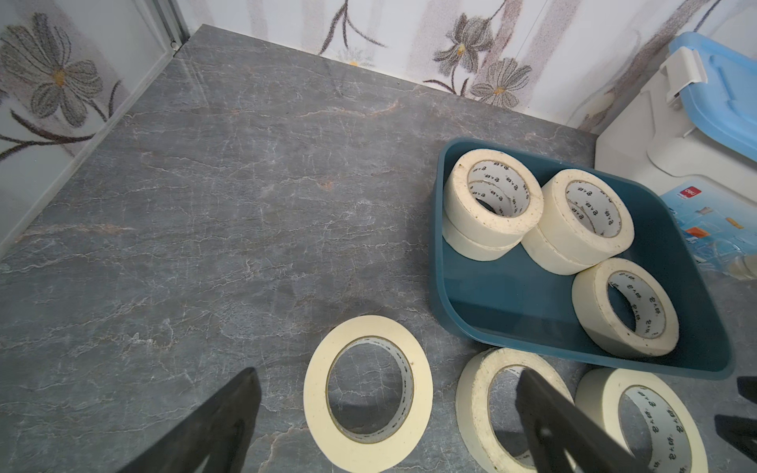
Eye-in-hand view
If this photo were mirrored left to right, would the part of the shallow dark teal plastic tray located at (500, 302) end up on the right half?
no
Within the frame, could more equal-width items be lined up side by side to the left of the shallow dark teal plastic tray located at (500, 302) than to its right?
yes
